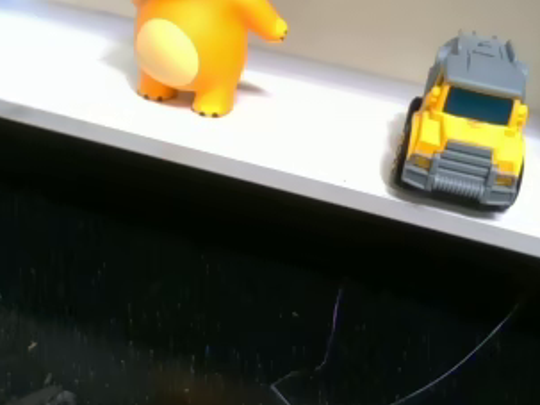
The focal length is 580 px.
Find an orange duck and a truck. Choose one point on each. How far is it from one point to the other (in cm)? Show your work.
Orange duck: pixel (189, 13), depth ≈ 31.1 cm
Truck: pixel (467, 118), depth ≈ 27.7 cm
Difference across the image ≈ 15.5 cm
Depth difference = 31.1 − 27.7 = 3.4 cm
Distance = √(difference across the image² + depth difference²) = √(15.5² + 3.4²) = 15.9 cm
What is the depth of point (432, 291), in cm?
39.3
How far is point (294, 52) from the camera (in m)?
0.471
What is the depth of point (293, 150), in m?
0.326
